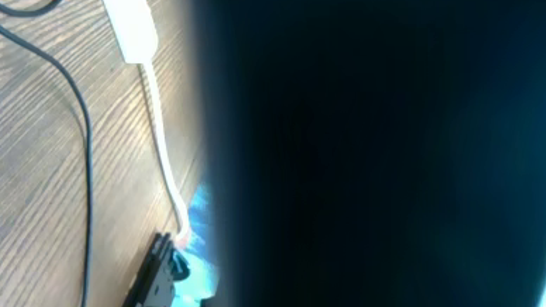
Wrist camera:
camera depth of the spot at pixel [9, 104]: 15.1 in.
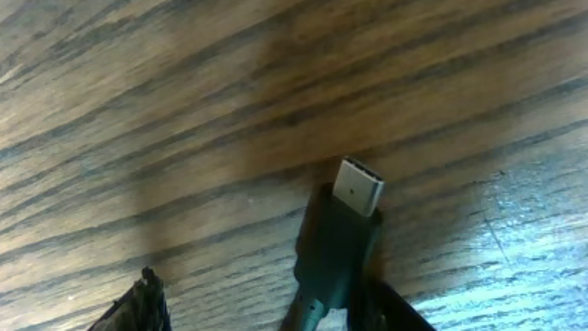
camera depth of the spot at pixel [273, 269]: 3.9 in.
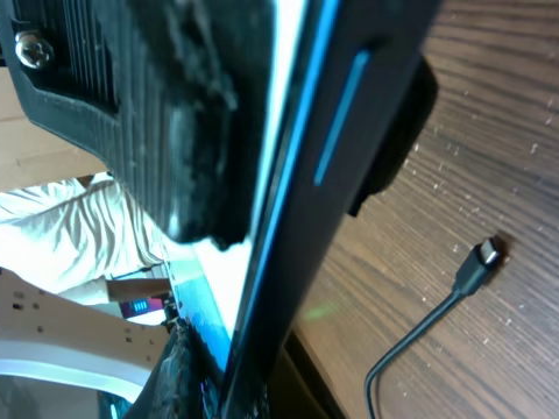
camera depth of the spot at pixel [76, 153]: 31.1 in.
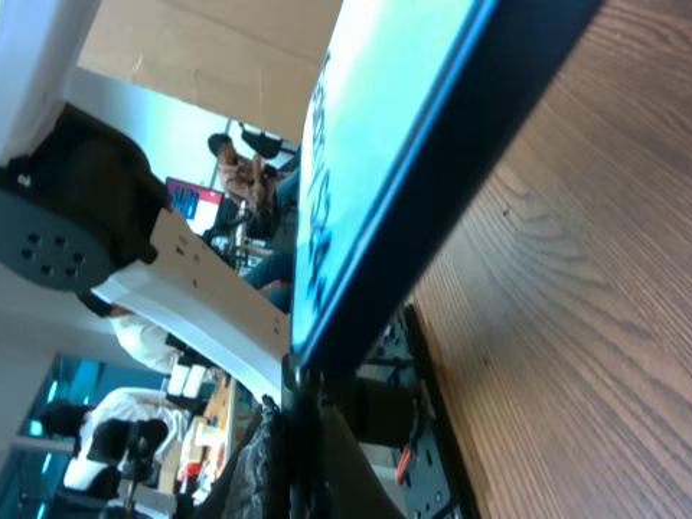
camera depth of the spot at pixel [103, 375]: 171.8 in.
